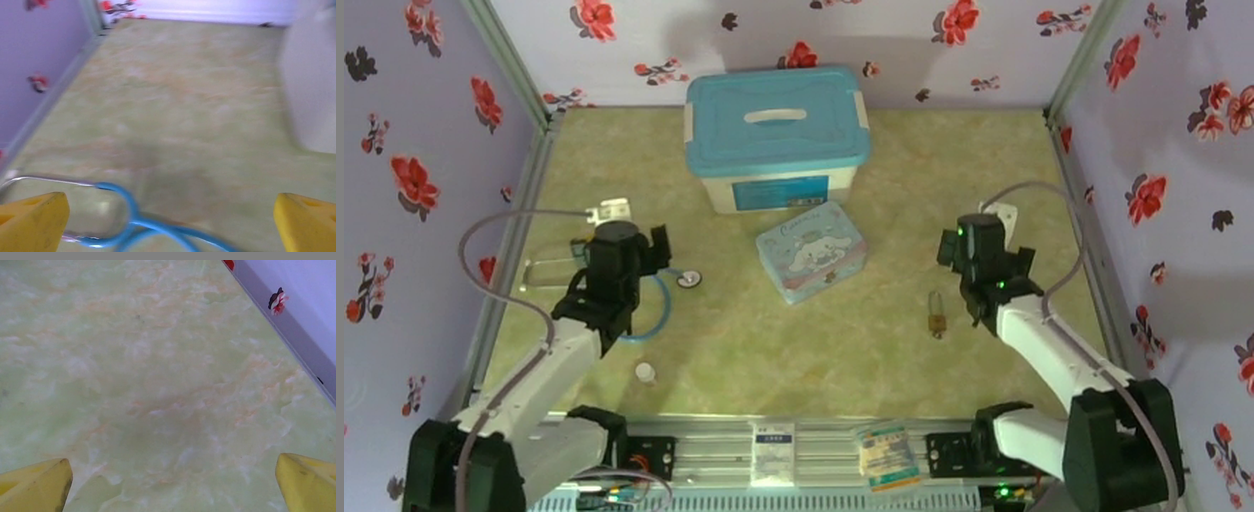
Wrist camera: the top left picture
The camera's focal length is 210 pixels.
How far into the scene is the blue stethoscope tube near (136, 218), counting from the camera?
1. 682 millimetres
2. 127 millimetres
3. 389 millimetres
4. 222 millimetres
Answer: 4.
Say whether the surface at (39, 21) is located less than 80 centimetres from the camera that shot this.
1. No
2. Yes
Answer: 2.
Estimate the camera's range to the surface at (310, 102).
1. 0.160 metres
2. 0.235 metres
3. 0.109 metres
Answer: 2.
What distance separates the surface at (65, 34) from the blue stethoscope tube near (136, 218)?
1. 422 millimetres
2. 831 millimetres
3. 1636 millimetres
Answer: 1.
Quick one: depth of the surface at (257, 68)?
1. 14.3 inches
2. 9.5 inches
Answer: 1.
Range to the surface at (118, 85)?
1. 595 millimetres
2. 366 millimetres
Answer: 2.
